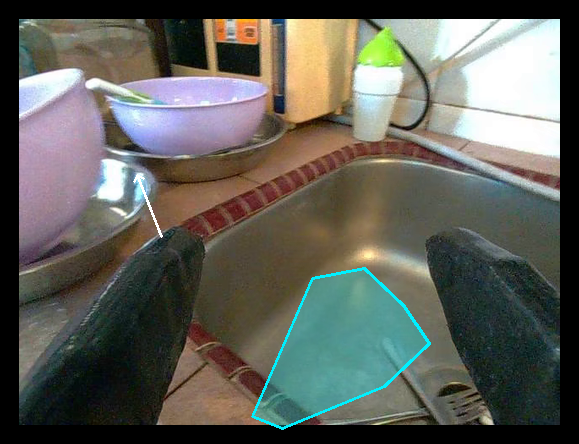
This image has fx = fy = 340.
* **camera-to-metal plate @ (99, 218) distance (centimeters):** 22.8
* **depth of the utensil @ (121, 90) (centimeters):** 24.2
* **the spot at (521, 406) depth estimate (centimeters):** 6.4
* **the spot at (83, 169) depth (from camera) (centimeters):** 16.1
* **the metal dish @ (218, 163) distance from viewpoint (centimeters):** 27.4
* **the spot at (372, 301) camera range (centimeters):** 38.3
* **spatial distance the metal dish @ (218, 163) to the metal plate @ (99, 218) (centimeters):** 9.5
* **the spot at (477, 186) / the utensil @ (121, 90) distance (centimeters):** 33.0
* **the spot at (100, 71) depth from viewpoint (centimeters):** 36.2
